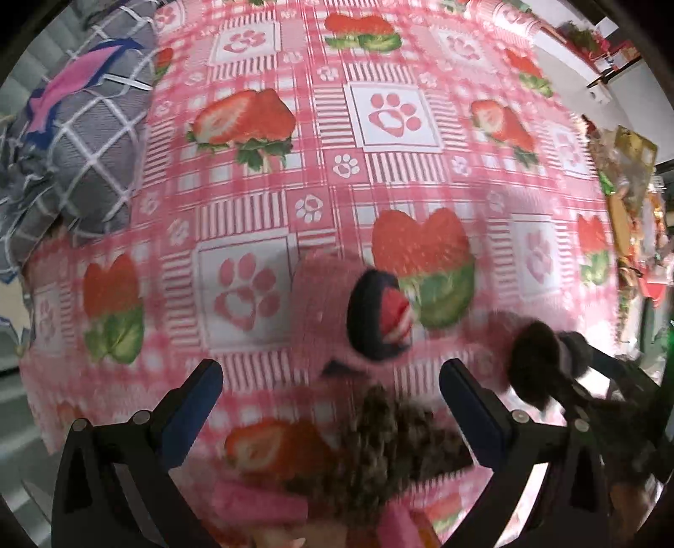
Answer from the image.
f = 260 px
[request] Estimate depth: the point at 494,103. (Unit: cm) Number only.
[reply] 17.7
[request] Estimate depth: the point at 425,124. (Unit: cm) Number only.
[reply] 17.1
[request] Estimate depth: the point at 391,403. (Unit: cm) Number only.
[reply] 15.9
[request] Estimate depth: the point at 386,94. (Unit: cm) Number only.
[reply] 16.9
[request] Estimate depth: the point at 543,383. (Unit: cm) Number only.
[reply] 13.2
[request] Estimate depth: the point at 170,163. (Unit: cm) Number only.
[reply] 15.7
